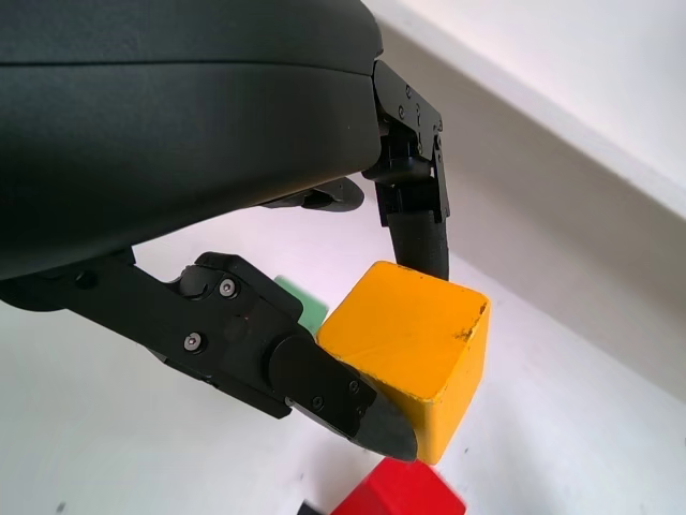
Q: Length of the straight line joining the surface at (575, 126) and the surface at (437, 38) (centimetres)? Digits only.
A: 20.3
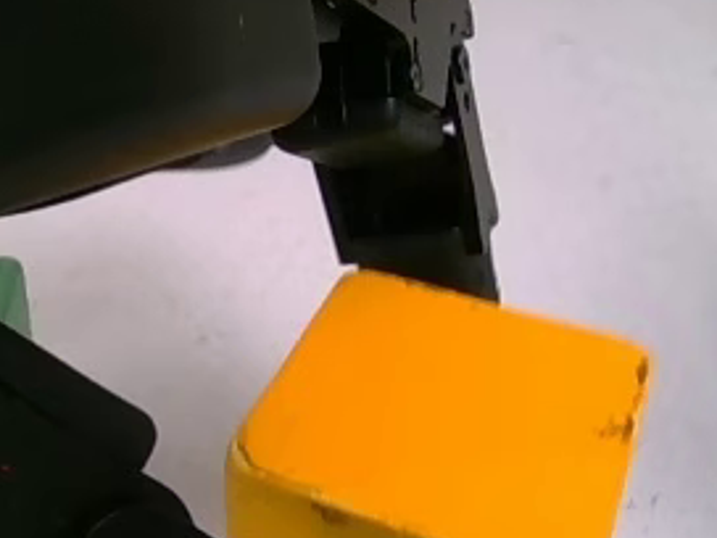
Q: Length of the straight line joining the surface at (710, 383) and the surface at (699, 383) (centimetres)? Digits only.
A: 0.3
